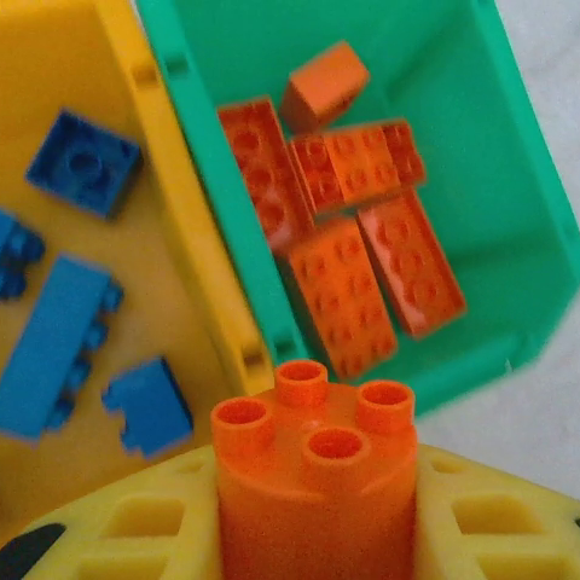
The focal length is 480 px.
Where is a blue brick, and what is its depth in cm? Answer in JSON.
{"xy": [85, 163], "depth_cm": 18.4}
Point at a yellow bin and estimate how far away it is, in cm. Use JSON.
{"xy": [15, 61], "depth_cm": 15.0}
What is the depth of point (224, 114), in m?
0.19
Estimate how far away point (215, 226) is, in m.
0.14
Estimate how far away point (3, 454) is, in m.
0.19
